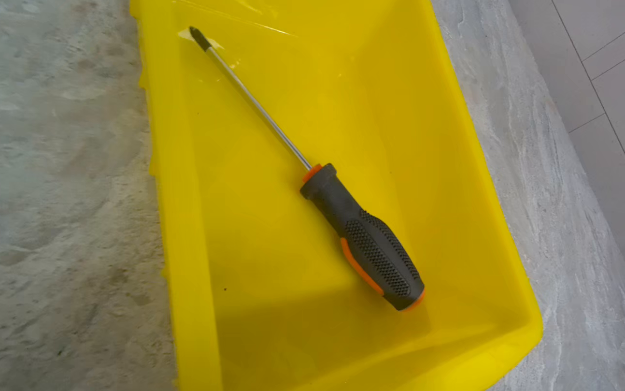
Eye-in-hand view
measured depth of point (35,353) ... 12.8 centimetres
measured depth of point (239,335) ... 15.8 centimetres
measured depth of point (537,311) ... 16.4 centimetres
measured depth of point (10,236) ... 13.9 centimetres
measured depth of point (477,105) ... 38.1 centimetres
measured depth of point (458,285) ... 19.5 centimetres
